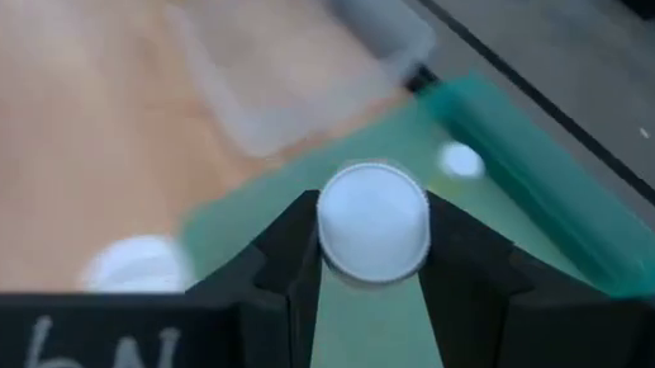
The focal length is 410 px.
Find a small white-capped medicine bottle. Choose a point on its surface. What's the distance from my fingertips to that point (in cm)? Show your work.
Where the fingertips would meet: at (368, 214), depth: about 10.9 cm
Small white-capped medicine bottle: at (373, 221), depth: about 9.5 cm
Forward = object depth - fingertip depth = 9.5 - 10.9 = -1.4 cm
Right of the fingertips: about 0.0 cm
Down from the fingertips: about -0.1 cm
Straight-line distance = sqrt(forward^2 + right^2 + down^2) = sqrt((-1.4)^2 + 0.0^2 + (-0.1)^2) = 1.4 cm
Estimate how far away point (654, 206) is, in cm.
158.8
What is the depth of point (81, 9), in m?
0.39
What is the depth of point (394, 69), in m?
0.35
